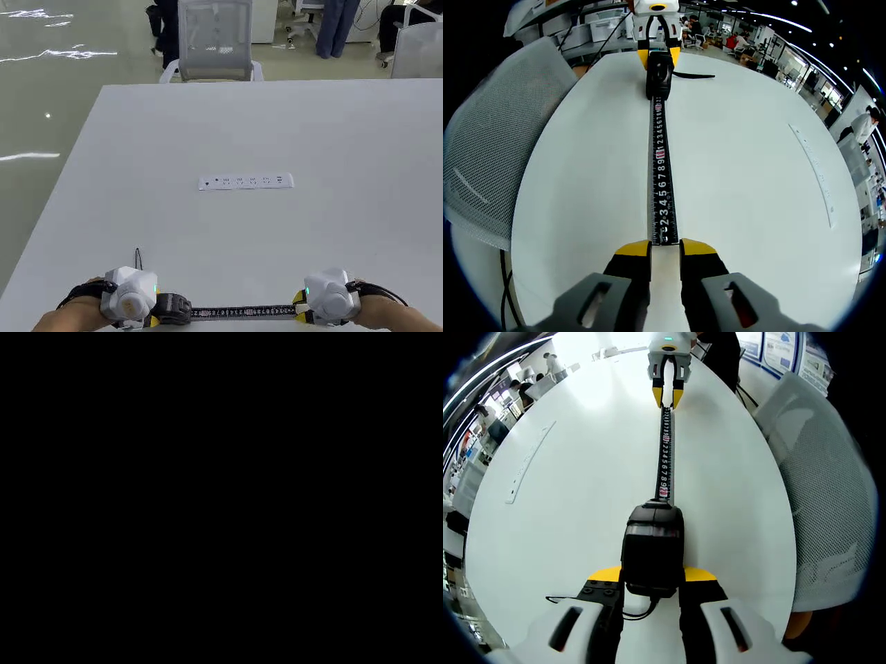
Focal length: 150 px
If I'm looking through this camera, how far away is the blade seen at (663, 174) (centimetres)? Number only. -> 16.2
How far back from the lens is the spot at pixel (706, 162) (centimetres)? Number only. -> 18.7
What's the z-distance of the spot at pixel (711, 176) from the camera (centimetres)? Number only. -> 17.7
